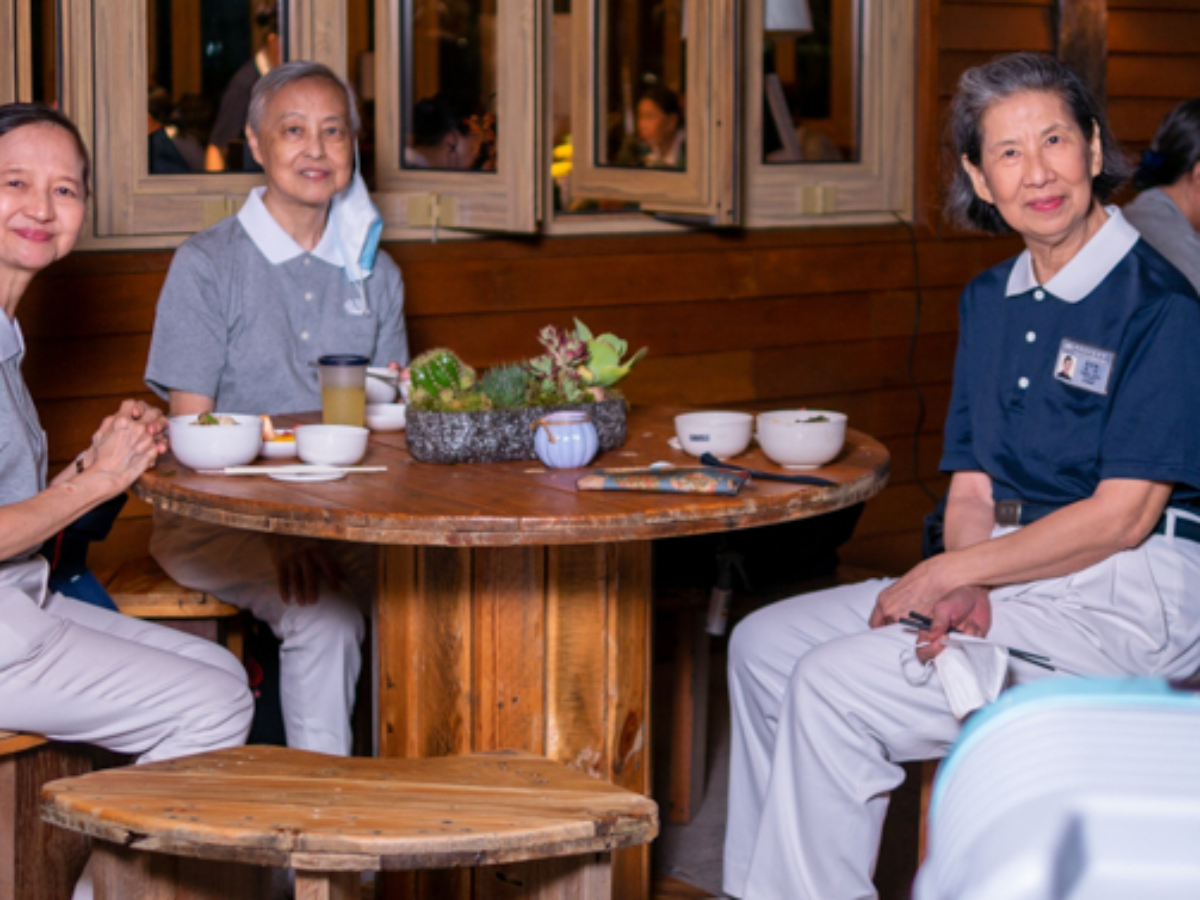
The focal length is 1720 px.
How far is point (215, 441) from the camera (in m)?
2.418
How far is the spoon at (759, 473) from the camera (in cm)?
235.4
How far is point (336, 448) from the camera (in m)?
2.430
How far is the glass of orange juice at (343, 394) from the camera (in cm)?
262.1
